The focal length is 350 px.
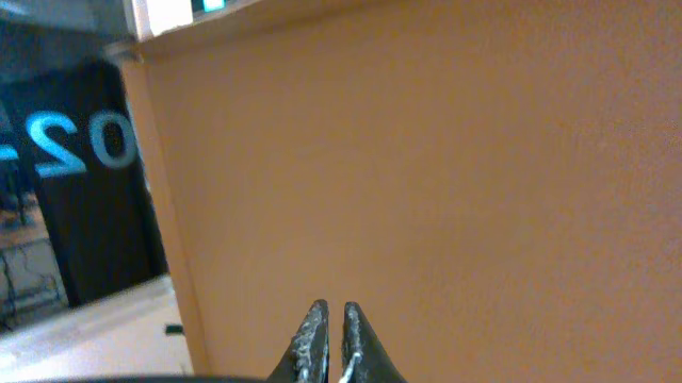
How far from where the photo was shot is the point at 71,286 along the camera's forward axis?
55.7 centimetres

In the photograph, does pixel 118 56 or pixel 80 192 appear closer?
pixel 118 56

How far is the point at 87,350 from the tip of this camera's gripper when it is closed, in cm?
62.3

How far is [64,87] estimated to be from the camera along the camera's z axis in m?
0.509

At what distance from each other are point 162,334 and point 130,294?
93 mm

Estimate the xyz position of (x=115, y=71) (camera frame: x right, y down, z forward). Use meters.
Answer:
(-0.360, -0.193, 0.555)

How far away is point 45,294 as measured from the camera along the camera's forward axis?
549 millimetres

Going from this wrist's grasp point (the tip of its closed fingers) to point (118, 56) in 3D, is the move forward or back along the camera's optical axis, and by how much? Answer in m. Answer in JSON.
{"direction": "forward", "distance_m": 0.415}

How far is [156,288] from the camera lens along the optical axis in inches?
24.95

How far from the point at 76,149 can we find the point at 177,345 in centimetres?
38.9

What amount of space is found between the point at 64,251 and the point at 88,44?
0.327 m

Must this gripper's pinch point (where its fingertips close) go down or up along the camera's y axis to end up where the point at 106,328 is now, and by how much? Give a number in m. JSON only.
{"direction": "down", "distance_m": 0.187}

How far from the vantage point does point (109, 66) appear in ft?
1.801

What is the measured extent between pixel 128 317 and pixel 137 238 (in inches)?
5.32

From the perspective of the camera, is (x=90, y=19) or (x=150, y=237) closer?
(x=90, y=19)

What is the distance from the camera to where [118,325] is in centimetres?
56.4

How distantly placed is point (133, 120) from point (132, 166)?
0.100m

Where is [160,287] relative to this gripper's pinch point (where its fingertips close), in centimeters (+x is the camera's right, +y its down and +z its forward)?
(-32.8, 14.5, 54.0)

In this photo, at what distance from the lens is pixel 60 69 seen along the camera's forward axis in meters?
0.504

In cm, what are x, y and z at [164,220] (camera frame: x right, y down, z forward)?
(-27.8, 4.8, 55.2)

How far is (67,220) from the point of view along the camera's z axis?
1.765 ft

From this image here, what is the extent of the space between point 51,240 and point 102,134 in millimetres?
182

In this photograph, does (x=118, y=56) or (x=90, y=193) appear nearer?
(x=118, y=56)

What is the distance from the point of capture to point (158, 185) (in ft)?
1.775

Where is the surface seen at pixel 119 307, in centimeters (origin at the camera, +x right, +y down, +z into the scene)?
(-37.0, 19.9, 58.2)
